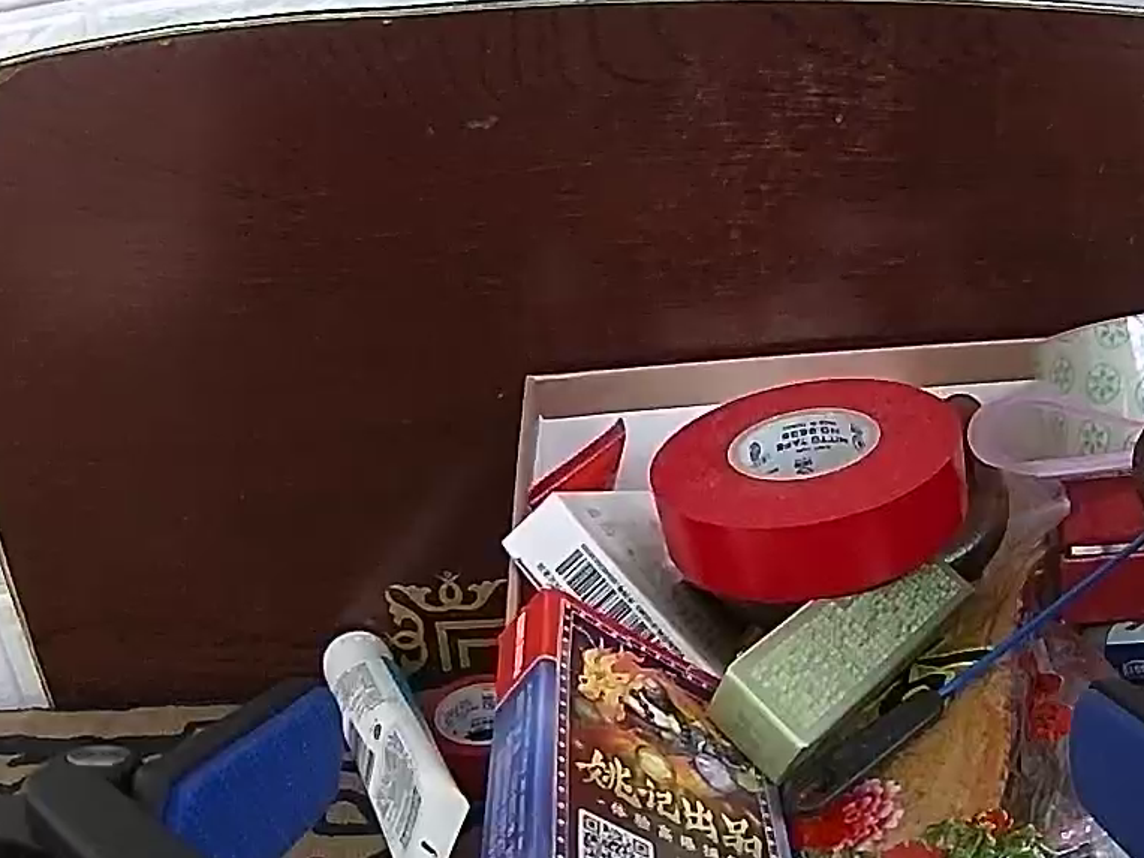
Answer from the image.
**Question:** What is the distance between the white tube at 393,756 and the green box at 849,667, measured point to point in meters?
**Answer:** 0.175 m

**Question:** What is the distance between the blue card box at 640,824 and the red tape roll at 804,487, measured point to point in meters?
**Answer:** 0.082 m

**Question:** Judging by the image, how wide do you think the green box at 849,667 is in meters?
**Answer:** 0.024 m

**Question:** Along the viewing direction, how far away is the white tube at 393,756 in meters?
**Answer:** 0.330 m

